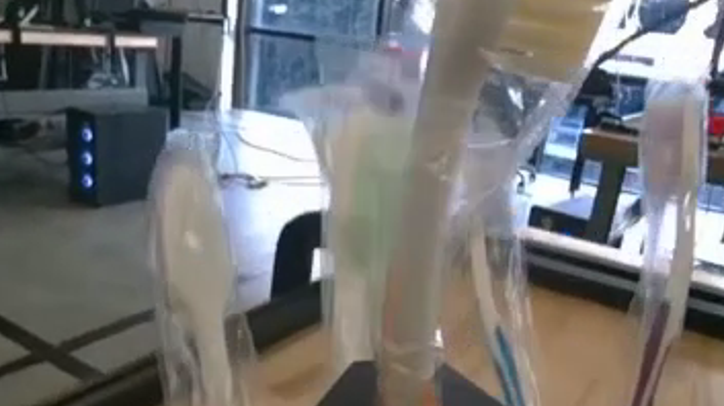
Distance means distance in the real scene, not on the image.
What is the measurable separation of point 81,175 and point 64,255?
816 mm

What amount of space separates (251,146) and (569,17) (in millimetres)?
4709

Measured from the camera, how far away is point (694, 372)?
44.8 cm

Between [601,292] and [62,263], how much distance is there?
2.536 metres

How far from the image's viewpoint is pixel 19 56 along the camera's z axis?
338.2cm

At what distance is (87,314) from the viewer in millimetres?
2249

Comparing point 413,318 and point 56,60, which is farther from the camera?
point 56,60

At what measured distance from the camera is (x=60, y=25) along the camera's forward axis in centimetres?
355.2

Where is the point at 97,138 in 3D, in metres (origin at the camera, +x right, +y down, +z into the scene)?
(-1.333, -0.321, 3.337)

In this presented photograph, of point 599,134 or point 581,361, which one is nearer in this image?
point 581,361

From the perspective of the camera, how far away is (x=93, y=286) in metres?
2.487

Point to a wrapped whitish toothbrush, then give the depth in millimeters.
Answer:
(503,11), 78 millimeters

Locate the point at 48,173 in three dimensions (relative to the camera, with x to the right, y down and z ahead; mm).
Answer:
(-1864, -174, 3904)

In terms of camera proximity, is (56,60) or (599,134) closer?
(599,134)

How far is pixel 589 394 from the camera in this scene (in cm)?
40.0

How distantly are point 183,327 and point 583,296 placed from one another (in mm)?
491

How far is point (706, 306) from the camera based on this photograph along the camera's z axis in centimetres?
52.8

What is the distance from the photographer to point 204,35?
4.713 meters
